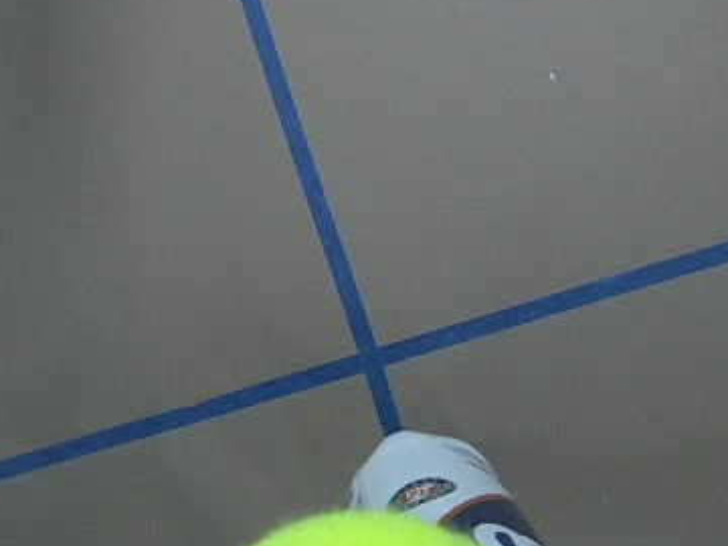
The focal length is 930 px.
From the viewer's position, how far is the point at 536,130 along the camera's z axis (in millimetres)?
481

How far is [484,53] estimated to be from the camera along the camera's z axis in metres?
0.48

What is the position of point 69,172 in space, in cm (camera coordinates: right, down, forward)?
(-15.9, -5.4, 49.2)

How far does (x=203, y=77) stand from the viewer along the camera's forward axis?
489 millimetres

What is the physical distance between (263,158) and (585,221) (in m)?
0.17

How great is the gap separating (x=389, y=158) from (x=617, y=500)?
0.674ft

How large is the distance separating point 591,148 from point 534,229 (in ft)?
0.16

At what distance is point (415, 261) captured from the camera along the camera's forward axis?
0.48m

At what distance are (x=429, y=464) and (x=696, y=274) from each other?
178mm

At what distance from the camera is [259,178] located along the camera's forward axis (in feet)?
1.60

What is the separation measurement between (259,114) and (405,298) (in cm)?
12.3

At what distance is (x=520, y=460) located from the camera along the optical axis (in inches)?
18.91

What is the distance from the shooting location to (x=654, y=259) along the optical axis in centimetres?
47.8

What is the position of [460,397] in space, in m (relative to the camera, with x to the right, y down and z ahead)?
(0.048, 0.063, 0.482)

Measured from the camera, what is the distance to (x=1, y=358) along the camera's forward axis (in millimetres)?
493

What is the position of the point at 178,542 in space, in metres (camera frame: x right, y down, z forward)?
(-0.097, 0.141, 0.488)

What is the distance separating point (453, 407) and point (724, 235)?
0.16 meters

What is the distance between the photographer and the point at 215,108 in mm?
488
